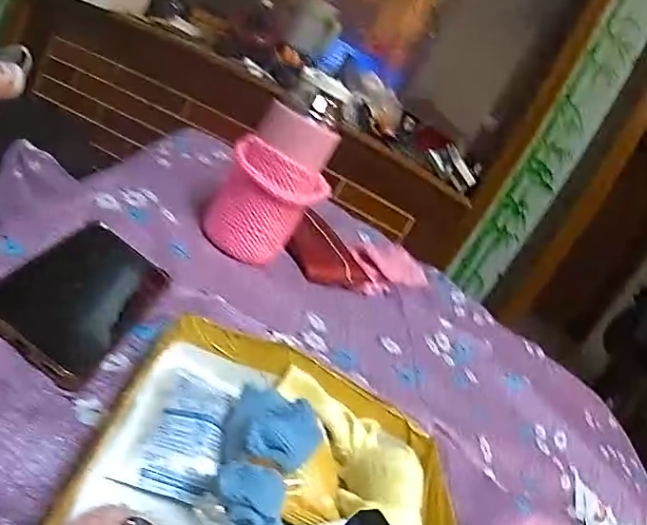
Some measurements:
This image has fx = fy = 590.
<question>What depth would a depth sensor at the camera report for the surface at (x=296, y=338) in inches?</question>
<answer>18.7</answer>
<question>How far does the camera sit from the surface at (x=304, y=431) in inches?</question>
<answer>10.5</answer>
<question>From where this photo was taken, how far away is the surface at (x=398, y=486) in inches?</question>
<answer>12.0</answer>
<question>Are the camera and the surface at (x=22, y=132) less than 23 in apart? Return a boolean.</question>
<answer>False</answer>
